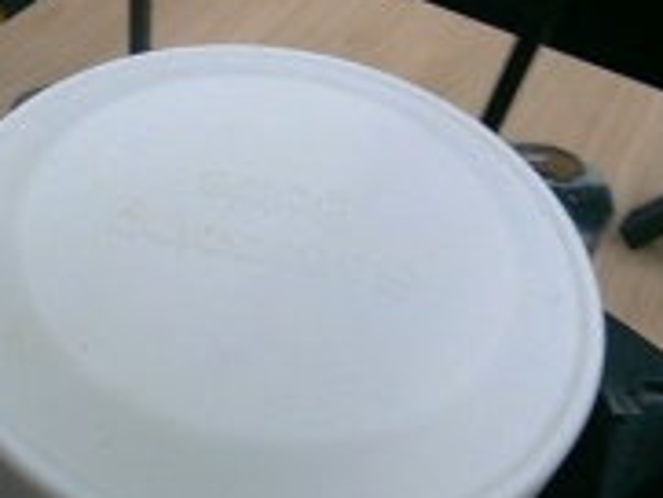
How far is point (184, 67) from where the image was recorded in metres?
0.095

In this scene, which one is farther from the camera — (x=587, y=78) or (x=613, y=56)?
(x=613, y=56)

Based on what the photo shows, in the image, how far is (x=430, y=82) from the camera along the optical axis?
526 millimetres

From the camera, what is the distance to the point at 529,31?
583mm

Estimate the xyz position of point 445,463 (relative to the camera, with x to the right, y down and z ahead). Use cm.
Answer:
(0.9, 1.8, 6.9)

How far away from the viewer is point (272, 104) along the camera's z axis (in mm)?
94

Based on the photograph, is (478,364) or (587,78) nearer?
(478,364)

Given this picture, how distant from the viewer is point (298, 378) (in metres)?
0.071

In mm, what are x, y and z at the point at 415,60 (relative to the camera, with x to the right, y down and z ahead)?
(50, -120, 542)

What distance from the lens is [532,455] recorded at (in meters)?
0.071

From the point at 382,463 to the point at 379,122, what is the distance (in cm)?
4.2

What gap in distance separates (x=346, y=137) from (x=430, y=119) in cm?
1.1

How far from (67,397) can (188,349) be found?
0.038 feet

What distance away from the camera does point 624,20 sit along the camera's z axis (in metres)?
0.857

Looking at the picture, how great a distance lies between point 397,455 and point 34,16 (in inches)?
20.53

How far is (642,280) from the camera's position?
432mm

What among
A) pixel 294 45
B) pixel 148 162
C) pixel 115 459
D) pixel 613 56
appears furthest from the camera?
pixel 613 56

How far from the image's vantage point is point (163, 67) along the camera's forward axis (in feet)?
0.309

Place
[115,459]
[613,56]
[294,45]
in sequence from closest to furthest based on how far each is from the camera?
1. [115,459]
2. [294,45]
3. [613,56]

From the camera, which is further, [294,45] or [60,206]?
[294,45]

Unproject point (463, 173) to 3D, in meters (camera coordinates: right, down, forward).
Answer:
(0.014, -0.008, 0.092)

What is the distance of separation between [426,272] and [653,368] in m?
0.027
